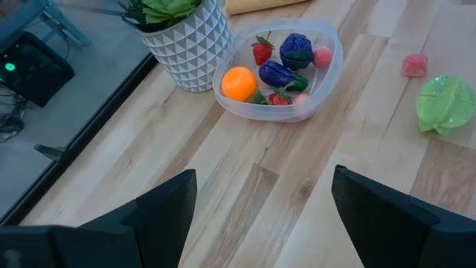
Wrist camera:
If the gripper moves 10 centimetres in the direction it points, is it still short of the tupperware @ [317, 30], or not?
Yes
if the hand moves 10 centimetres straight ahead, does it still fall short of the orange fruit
Yes
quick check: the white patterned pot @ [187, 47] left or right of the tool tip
Left
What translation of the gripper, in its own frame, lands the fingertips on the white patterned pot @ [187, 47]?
Left 8.7 centimetres, up 5.8 centimetres and forward 27.2 centimetres
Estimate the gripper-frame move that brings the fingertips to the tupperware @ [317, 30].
Right 10.1 centimetres, up 8.2 centimetres and forward 28.3 centimetres
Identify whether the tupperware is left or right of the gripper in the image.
Right
